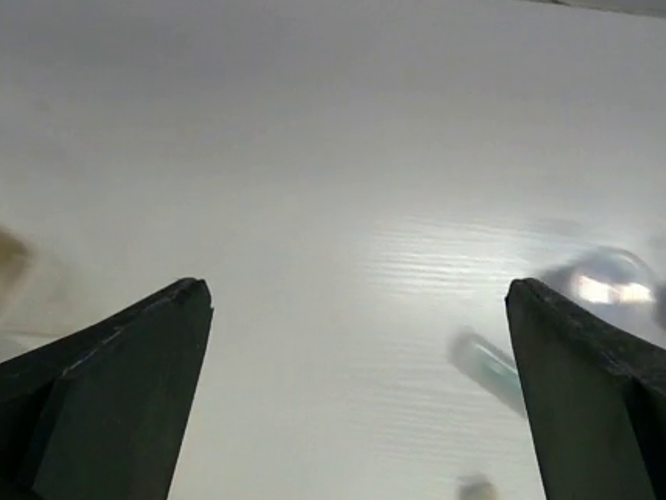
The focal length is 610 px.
[request] Which is at a greater distance from the camera, the spot at [322, 51] or the spot at [645, 432]?
[reply] The spot at [322, 51].
[request] How much distance separates the camera from the spot at [454, 297]? Report lengths in cm.
[reply] 42.5 cm.
[request] Tell me how far into the scene the spot at [483, 31] sits, measured from the camera. Report lengths in cm.
[reply] 46.4 cm.
[request] Depth reading at the spot at [437, 335]? Report lengths in cm.
[reply] 41.9 cm.
[request] How far is the spot at [51, 195] from where the picture was taken? Report lengths in cm.
[reply] 43.3 cm.
[request] how far the spot at [645, 432] from the spot at [322, 51]
Report lengths in cm.
[reply] 42.7 cm.
[request] distance from camera to the spot at [589, 192]? Report lengths in cm.
[reply] 44.1 cm.
[request] How much is the distance from the spot at [483, 31] to the spot at [454, 297]? Report lengths in cm.
[reply] 21.3 cm.
